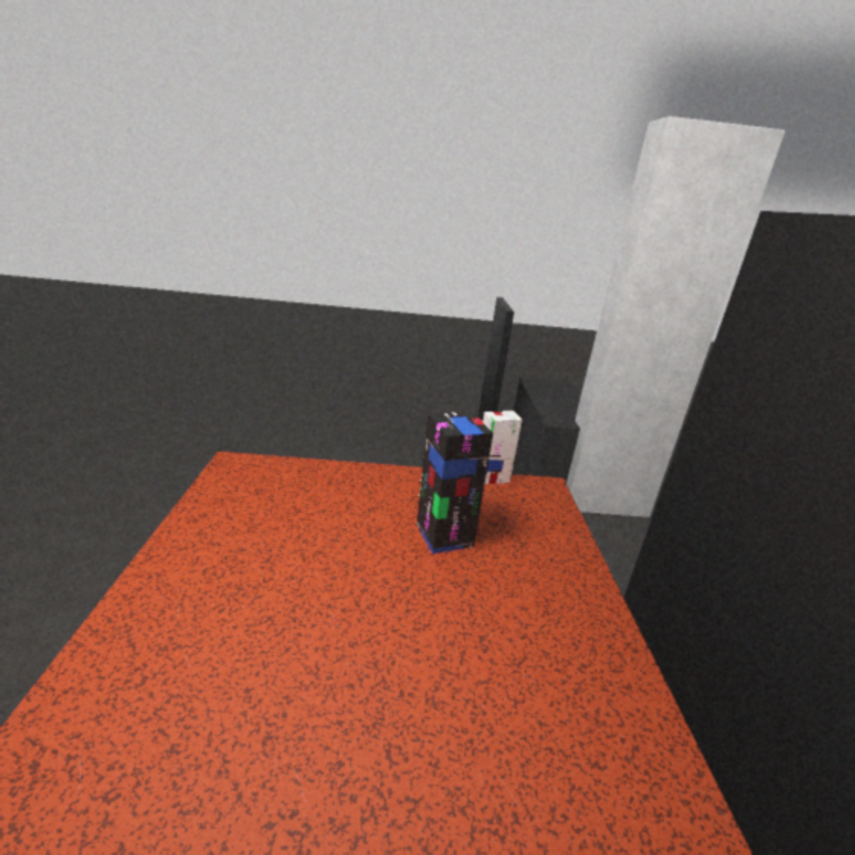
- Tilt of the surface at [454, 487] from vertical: 0°
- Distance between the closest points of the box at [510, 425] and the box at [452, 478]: 0.143 m
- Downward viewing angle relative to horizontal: 25°
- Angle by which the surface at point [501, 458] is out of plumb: 0°
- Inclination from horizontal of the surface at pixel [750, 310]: 90°
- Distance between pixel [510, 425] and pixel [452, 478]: 0.271 m
